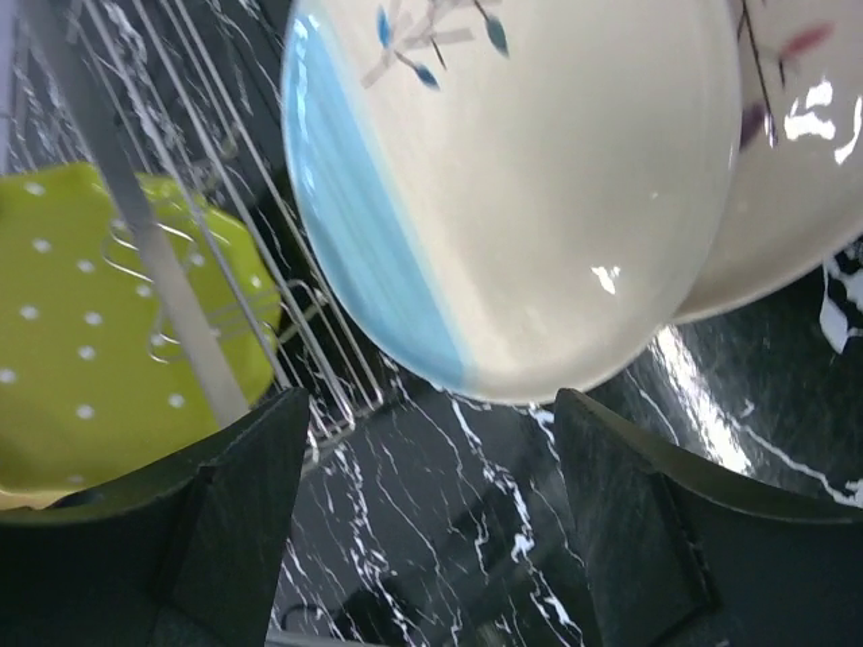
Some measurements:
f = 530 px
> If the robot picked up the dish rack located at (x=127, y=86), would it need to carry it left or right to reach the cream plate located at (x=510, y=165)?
right
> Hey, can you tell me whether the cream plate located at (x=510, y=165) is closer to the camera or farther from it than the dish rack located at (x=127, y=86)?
closer
